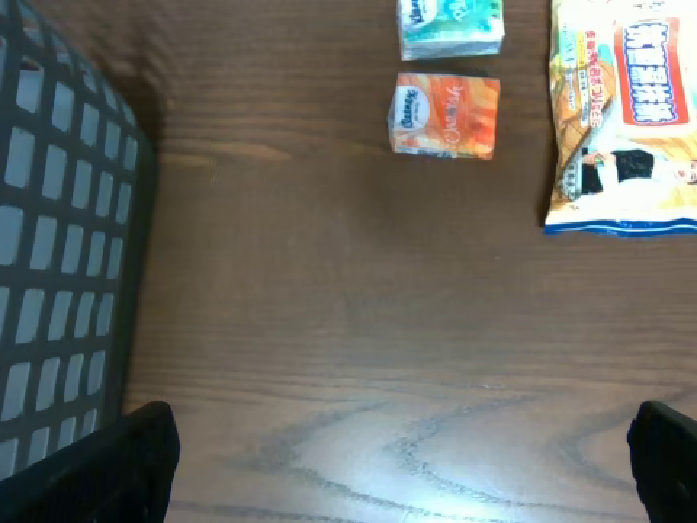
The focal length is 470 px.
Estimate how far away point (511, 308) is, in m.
0.334
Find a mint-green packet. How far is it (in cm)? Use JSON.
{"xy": [447, 28], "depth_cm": 32.9}
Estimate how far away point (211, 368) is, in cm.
33.9
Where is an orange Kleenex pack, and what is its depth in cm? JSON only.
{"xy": [445, 106], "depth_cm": 32.5}
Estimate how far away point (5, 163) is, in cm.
20.1
